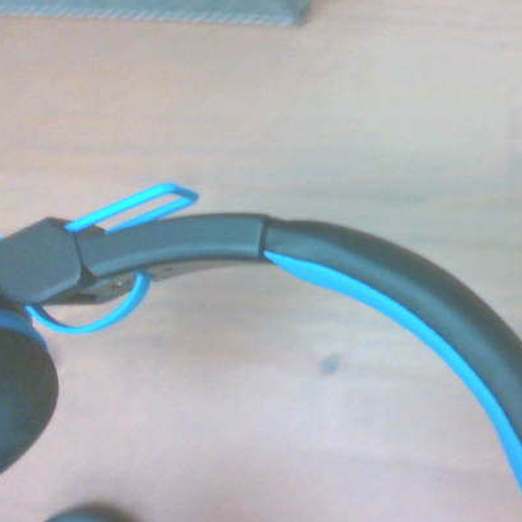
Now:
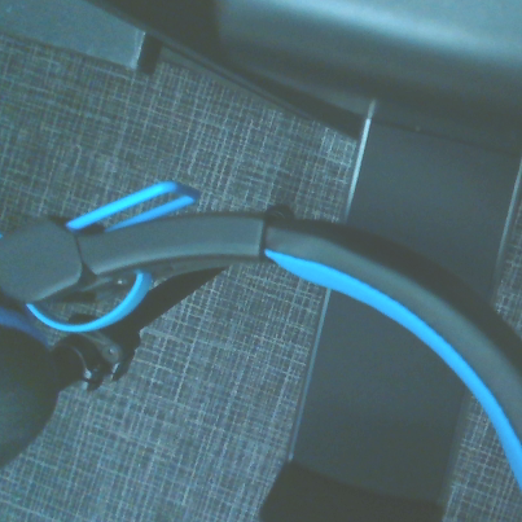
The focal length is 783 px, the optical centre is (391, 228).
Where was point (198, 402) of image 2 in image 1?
out of view
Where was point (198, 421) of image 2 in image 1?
out of view
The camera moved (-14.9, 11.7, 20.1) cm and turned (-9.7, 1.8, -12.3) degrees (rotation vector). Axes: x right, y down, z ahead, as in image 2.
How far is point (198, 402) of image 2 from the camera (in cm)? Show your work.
Same point in image 1: out of view, so can't triangulate
Depth ~ 84.4 cm
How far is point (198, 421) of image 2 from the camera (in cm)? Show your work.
Same point in image 1: out of view, so can't triangulate
Depth ~ 84.5 cm
